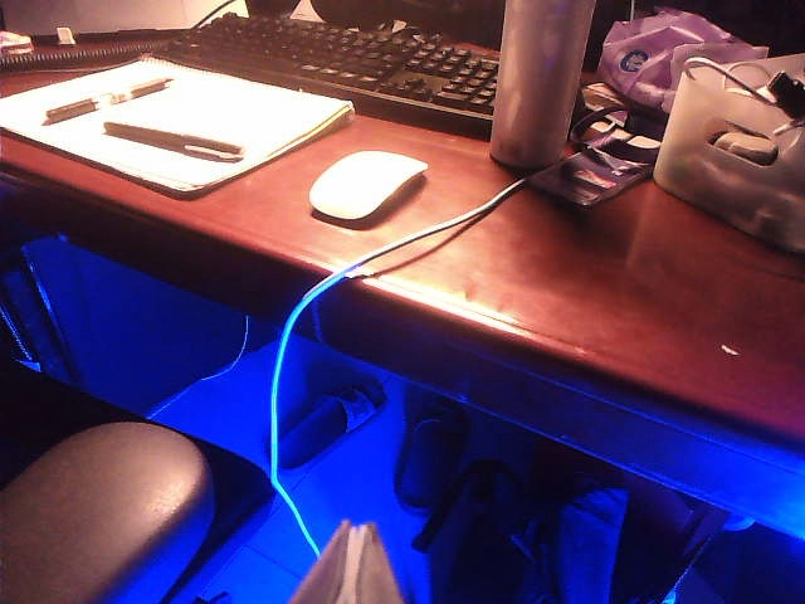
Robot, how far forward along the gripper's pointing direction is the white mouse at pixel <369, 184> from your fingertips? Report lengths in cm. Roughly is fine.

about 35 centimetres

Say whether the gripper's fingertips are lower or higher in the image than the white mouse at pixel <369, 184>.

lower

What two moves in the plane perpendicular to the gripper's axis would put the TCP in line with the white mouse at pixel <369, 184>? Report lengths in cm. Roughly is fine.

left 3 centimetres; down 5 centimetres

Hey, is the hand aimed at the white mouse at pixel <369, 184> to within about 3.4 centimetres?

no

